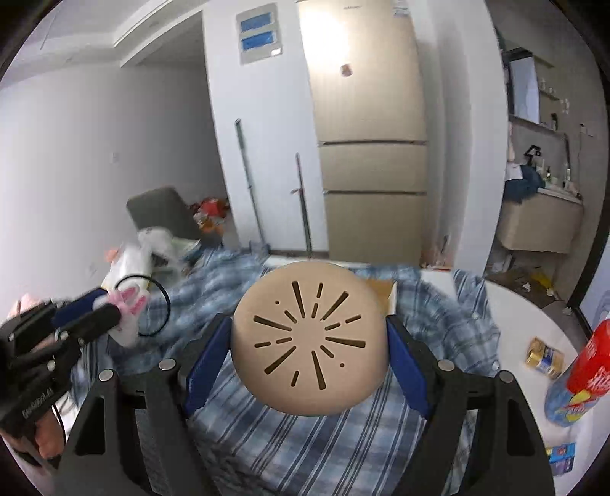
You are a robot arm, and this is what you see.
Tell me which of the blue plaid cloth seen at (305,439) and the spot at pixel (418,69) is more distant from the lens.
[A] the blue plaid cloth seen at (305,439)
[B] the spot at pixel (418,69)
[B] the spot at pixel (418,69)
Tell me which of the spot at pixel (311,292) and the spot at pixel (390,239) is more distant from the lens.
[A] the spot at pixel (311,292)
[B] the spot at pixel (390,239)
[B] the spot at pixel (390,239)
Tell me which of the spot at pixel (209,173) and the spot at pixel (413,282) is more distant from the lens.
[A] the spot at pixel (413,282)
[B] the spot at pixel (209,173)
[B] the spot at pixel (209,173)
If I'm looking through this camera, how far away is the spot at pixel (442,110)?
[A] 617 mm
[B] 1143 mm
[B] 1143 mm
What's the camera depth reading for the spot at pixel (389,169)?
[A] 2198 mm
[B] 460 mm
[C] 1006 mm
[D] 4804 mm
[C] 1006 mm
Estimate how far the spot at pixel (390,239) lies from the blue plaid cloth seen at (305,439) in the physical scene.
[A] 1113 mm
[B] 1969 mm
[A] 1113 mm
